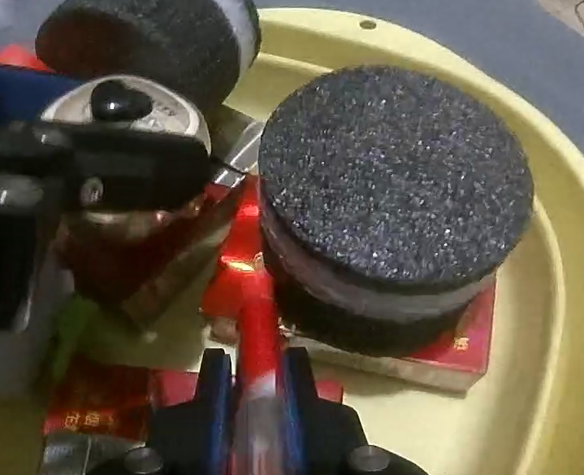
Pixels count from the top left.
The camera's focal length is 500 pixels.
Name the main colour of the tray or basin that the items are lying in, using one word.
Yellow
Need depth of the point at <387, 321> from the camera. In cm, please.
Approximately 11.6 cm.
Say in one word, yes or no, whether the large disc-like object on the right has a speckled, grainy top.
Yes
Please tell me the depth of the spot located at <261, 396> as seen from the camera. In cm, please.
Approximately 10.2 cm.
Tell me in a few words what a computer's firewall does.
Filters network traffic
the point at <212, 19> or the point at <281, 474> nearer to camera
The point at <281, 474>.
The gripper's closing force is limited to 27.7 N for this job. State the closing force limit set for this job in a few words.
27.7 N
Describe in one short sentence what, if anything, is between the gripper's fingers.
A slender red object with a pale lower end is between the black fingers.
